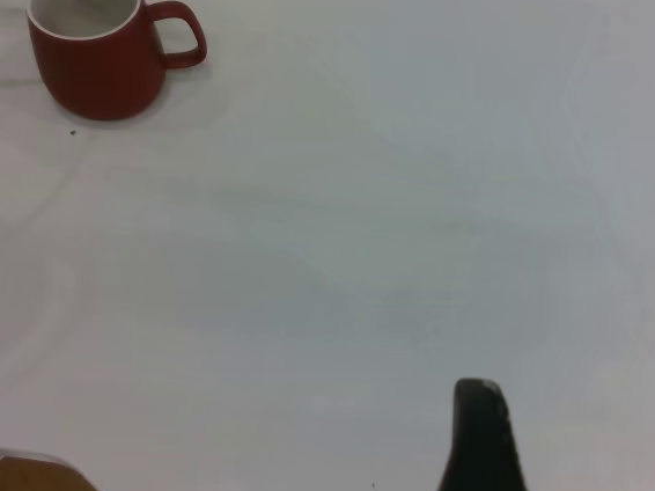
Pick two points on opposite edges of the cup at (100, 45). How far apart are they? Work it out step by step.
True span ≈ 12.5 cm
Opposite edges: (36, 59), (199, 25)
Span in the image = √((199 − 36)² + (59 − 25)²) = 167 px
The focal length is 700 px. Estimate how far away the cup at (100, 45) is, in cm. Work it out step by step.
Depth = focal length × true span / span in the image = 700 × 12.5 / 167 = 52.4 cm
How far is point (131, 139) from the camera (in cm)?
56.2
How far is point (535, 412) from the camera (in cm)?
47.4
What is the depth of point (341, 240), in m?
0.530
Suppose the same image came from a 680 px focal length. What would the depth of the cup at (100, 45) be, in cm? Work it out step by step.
Depth = focal length × true span / span in the image = 680 × 12.5 / 167 = 50.9 cm
